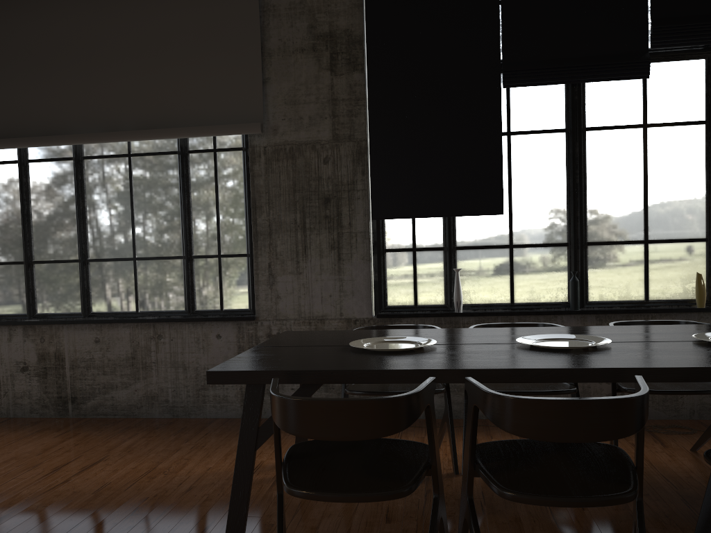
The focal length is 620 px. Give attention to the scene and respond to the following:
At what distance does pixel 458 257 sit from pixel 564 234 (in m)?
0.98

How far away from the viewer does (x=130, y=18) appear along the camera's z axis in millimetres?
5924

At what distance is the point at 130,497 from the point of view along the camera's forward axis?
13.4 feet

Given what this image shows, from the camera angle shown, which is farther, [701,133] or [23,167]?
[23,167]

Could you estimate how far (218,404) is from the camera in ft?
19.9

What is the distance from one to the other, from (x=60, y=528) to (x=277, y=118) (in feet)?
12.7

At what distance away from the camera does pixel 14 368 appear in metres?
6.33

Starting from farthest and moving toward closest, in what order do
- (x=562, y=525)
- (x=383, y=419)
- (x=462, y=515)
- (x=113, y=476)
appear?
(x=113, y=476) > (x=562, y=525) > (x=462, y=515) > (x=383, y=419)

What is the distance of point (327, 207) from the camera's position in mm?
5818

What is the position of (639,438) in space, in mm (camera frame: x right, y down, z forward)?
(1226, 657, 2660)

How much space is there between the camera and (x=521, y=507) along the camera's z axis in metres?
3.72

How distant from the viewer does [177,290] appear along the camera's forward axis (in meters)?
6.16

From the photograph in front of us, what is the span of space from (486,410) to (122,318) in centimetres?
470

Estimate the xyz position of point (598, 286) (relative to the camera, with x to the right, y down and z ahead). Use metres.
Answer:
(2.22, 0.00, 5.63)

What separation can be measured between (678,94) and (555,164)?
1.20 metres

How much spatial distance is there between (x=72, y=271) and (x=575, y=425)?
5493 mm

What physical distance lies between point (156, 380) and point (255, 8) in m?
3.71

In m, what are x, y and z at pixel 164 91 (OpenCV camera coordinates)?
(-1.84, -1.88, 5.93)

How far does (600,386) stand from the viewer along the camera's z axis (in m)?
5.57

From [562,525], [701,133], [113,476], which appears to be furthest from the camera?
[701,133]

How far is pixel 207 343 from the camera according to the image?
238 inches

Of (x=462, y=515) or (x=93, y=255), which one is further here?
(x=93, y=255)

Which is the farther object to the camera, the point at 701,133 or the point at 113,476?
the point at 701,133
